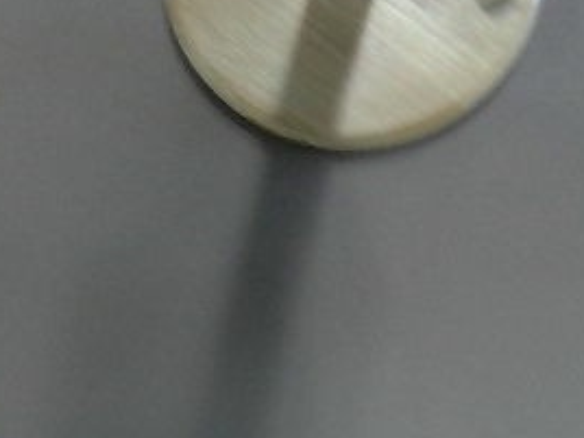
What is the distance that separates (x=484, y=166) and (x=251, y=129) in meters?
0.08

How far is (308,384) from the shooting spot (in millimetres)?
354

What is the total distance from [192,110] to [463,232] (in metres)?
0.10

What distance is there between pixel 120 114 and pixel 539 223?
0.15m

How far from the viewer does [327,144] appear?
350 millimetres

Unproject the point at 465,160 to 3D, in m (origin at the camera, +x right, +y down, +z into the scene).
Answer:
(0.062, -0.021, 0.354)

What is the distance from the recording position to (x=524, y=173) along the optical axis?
0.35 m

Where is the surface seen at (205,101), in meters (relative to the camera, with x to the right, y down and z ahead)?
(-0.030, -0.042, 0.363)

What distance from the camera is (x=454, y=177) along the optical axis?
35.4 cm

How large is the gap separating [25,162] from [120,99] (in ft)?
0.13

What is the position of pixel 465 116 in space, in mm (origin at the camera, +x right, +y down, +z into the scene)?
(62, -37, 355)

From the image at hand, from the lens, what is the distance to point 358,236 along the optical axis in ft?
1.17

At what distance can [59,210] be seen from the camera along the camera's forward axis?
1.196 ft

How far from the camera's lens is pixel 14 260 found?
36.5 centimetres

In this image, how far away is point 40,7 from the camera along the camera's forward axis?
1.214ft

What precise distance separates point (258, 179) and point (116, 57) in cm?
6.7

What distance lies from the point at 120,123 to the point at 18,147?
0.04 metres

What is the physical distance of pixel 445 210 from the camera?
35.4cm
